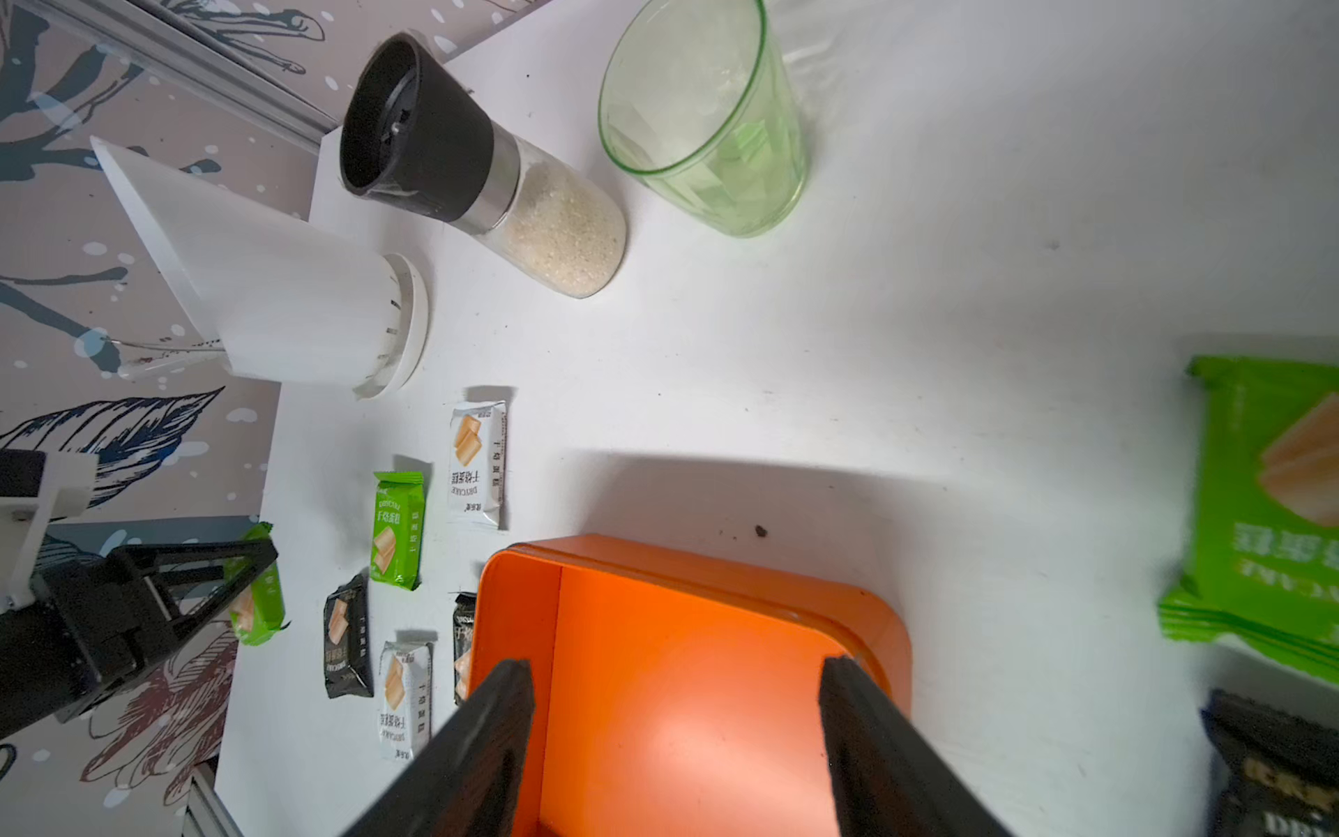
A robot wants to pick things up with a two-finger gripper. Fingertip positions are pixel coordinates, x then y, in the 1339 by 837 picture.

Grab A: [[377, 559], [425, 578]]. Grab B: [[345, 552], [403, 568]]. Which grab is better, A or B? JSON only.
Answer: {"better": "A", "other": "finger_hits_object"}

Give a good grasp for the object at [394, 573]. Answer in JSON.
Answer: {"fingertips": [[393, 589], [397, 465]]}

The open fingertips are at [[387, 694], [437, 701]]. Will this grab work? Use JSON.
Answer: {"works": true}

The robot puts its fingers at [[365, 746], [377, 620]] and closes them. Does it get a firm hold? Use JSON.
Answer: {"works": false, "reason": "misses"}

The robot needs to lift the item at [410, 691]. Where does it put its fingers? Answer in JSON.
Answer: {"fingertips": [[406, 630], [411, 768]]}

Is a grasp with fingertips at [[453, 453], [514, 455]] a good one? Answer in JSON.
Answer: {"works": true}

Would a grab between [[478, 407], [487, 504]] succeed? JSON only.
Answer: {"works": false, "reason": "too_narrow"}

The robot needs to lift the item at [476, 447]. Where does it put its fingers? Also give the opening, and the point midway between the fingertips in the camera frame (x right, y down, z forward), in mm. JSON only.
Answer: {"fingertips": [[446, 463], [522, 476]], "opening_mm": 81, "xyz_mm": [-127, 35, 320]}

